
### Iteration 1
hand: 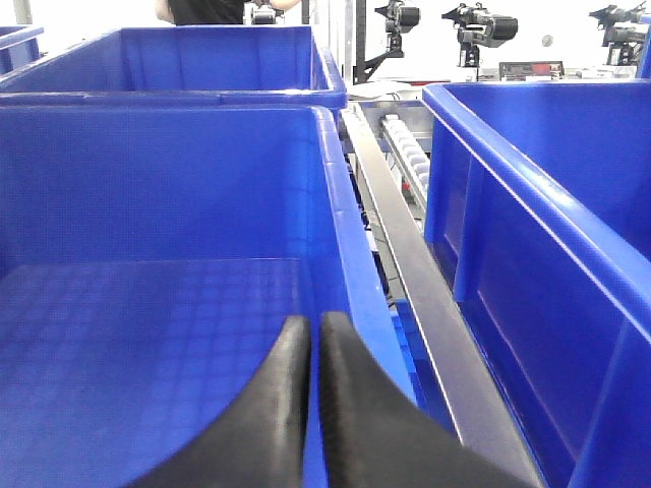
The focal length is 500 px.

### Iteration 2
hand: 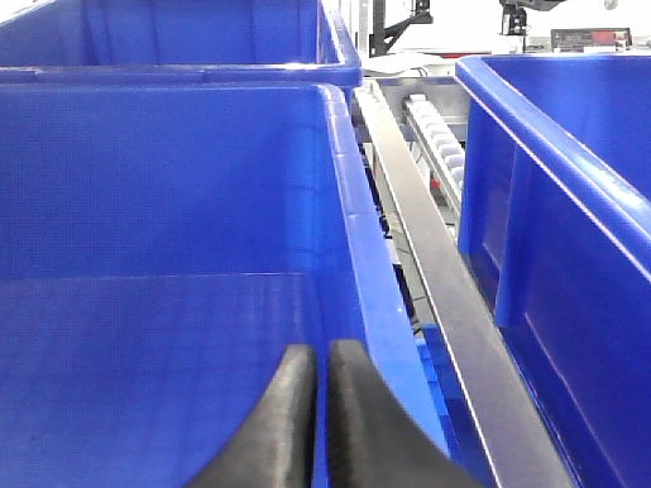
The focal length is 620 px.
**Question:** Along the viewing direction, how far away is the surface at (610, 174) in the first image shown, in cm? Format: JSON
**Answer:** {"result_cm": 53.0}

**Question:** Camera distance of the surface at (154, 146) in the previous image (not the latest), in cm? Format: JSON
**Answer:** {"result_cm": 45.3}

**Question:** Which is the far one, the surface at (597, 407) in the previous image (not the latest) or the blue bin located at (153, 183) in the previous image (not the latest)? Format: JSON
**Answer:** {"result": "blue bin located at (153, 183) in the previous image (not the latest)"}

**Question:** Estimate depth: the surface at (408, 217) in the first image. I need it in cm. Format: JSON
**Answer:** {"result_cm": 56.7}

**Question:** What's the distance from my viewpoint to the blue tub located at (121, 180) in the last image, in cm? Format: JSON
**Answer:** {"result_cm": 46.7}

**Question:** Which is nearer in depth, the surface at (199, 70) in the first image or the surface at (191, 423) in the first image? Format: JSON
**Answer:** {"result": "surface at (191, 423) in the first image"}

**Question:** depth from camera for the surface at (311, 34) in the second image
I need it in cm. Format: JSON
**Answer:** {"result_cm": 87.0}

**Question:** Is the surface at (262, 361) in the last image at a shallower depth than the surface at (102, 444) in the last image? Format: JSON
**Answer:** {"result": false}

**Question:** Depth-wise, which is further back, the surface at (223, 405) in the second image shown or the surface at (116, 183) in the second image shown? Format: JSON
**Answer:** {"result": "surface at (116, 183) in the second image shown"}

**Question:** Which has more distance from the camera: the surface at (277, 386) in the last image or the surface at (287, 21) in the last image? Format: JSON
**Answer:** {"result": "surface at (287, 21) in the last image"}

